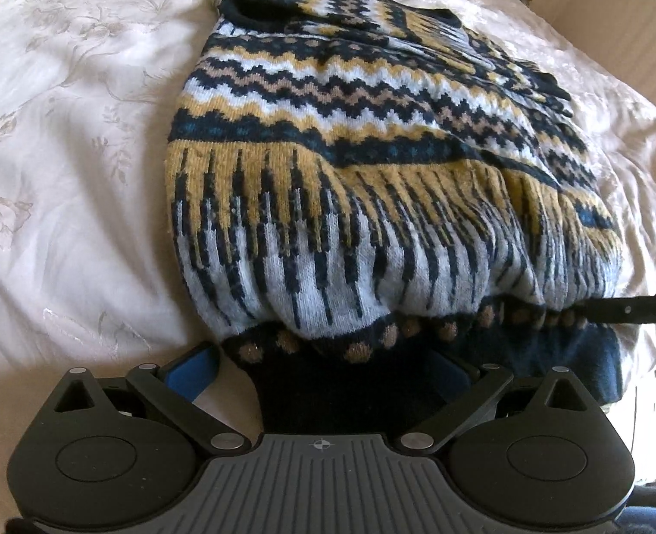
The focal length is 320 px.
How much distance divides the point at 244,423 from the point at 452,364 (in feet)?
0.261

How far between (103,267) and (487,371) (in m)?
0.144

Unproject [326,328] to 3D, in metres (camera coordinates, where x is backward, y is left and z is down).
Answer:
(-0.115, 0.001, 0.022)

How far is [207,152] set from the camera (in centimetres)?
11.9

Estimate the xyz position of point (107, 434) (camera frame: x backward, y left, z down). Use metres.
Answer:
(-0.052, 0.050, 0.037)

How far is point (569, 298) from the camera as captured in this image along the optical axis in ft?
0.543

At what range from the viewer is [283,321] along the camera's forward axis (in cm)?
11.5

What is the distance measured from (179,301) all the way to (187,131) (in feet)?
0.241

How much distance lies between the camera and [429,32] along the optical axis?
0.877 ft

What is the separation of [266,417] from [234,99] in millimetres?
146

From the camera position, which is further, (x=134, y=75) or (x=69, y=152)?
(x=134, y=75)

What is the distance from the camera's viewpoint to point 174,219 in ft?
0.347

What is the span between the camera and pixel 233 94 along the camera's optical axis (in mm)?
143

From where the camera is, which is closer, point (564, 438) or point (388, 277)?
point (564, 438)

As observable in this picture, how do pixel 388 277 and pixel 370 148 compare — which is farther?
pixel 370 148

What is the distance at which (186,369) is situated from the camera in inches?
3.76

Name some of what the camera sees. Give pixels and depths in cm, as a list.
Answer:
- knitted sweater (368, 166): 15.2 cm
- cream bedspread (67, 200): 10.7 cm

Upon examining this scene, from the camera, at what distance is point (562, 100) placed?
0.917 feet
